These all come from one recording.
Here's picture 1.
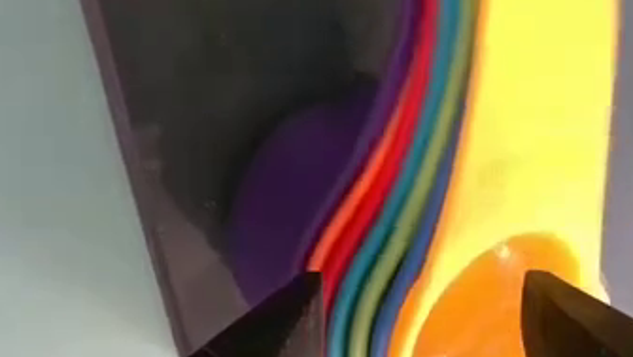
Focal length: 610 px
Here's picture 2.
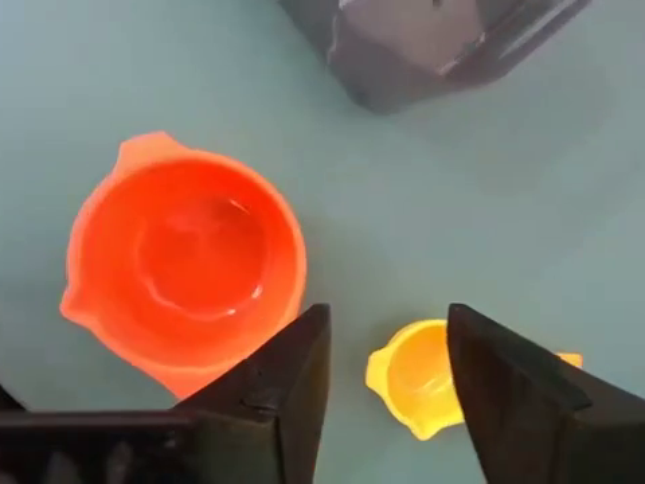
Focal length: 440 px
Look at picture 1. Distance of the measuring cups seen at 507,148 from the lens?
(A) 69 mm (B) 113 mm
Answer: (B) 113 mm
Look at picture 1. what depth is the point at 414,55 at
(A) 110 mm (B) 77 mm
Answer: (A) 110 mm
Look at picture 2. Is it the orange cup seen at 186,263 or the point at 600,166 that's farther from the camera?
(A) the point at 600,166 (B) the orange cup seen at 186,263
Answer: (A) the point at 600,166
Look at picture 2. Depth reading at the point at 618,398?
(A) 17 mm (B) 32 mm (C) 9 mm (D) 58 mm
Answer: (D) 58 mm
